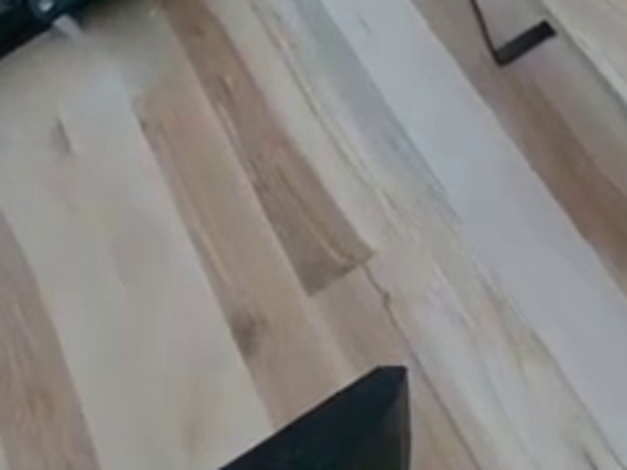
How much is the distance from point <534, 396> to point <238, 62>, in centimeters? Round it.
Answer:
around 28 centimeters
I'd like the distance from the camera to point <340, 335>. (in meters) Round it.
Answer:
around 0.43 meters
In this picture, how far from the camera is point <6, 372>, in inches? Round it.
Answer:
around 20 inches
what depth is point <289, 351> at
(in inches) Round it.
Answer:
around 17 inches
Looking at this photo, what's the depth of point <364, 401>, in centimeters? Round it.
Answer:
around 9 centimeters
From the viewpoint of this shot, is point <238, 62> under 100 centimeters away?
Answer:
yes
